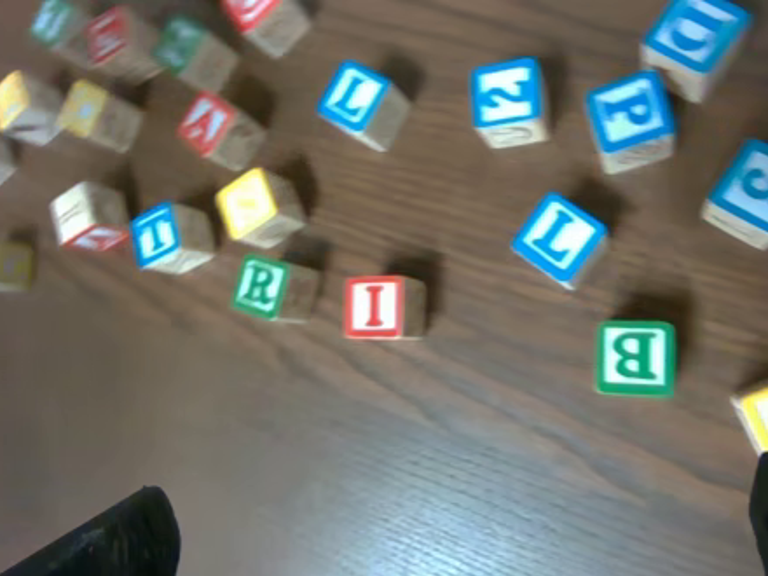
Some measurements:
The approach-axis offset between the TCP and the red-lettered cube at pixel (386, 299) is 176 mm.
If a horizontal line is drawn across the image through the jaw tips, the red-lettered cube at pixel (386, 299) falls above it.
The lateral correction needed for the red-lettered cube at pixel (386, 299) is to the left.
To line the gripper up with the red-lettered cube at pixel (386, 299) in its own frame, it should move 29 mm left and 36 mm down.
